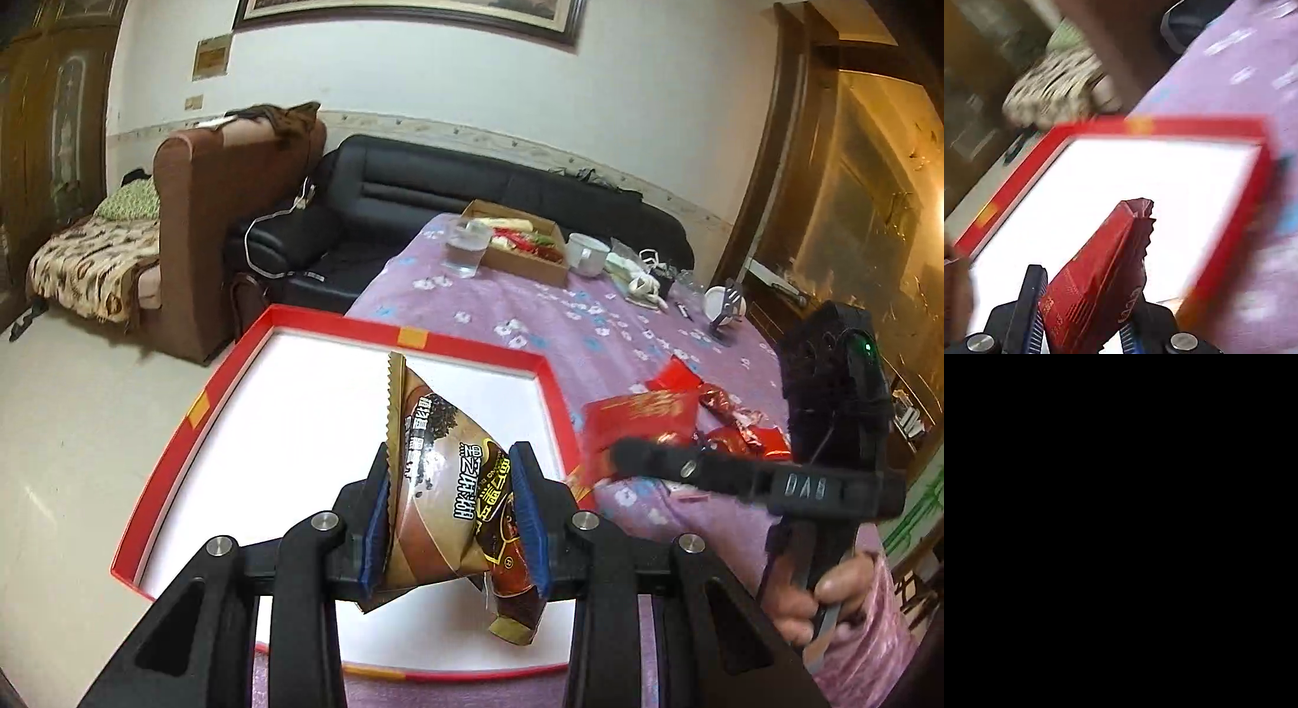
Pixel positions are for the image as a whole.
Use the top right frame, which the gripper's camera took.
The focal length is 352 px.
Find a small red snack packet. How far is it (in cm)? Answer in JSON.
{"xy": [1097, 289], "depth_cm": 8.6}
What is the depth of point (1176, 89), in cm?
35.7
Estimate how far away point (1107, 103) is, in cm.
164.9
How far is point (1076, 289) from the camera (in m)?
0.090
